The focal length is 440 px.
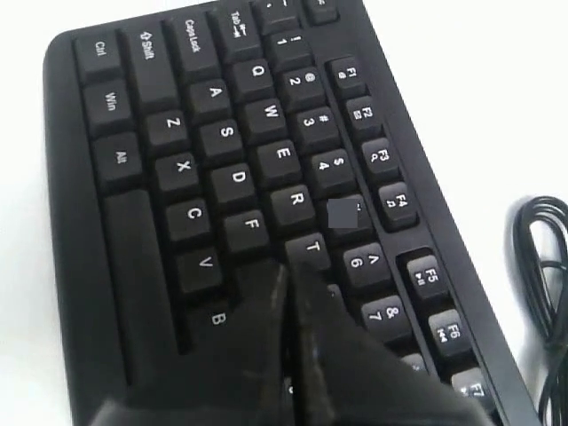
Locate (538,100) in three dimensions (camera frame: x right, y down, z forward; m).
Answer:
(0.118, -0.044, 0.204)

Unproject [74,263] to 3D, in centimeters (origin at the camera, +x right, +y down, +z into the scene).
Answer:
(-7.2, 2.3, 15.2)

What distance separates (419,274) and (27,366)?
0.14 m

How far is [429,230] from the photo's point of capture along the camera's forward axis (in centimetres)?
15.9

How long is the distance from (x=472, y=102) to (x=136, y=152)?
0.487ft

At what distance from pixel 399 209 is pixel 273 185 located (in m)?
0.05

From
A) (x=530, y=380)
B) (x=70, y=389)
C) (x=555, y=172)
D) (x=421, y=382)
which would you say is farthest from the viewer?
(x=555, y=172)

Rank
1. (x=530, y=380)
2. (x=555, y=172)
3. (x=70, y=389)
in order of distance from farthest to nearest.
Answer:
1. (x=555, y=172)
2. (x=530, y=380)
3. (x=70, y=389)

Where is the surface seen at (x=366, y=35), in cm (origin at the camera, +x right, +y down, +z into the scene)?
(3.5, -6.8, 18.7)

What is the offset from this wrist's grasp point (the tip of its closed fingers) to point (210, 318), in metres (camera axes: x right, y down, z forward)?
(-0.025, 0.007, 0.024)

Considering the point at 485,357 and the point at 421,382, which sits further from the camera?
the point at 485,357

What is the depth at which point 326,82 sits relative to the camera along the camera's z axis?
0.18 m

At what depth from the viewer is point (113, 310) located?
0.15 metres

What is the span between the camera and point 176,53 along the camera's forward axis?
0.18 m

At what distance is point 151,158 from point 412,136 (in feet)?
0.33

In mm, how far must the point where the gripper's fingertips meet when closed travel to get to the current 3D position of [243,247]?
39

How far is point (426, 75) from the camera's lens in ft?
0.67

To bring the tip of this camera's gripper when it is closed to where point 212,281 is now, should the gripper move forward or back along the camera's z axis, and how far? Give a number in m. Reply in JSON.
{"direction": "forward", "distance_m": 0.028}

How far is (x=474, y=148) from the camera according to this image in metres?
0.19

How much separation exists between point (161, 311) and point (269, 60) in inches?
4.16

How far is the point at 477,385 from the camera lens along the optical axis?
0.459ft

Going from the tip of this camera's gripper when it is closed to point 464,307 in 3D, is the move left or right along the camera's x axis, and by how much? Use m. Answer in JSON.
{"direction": "right", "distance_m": 0.060}

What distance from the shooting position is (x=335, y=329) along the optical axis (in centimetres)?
8.0

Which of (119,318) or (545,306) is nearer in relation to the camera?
(119,318)

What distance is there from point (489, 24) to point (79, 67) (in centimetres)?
18.9

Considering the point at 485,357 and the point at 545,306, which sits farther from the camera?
the point at 545,306

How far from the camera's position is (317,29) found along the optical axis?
0.19 m
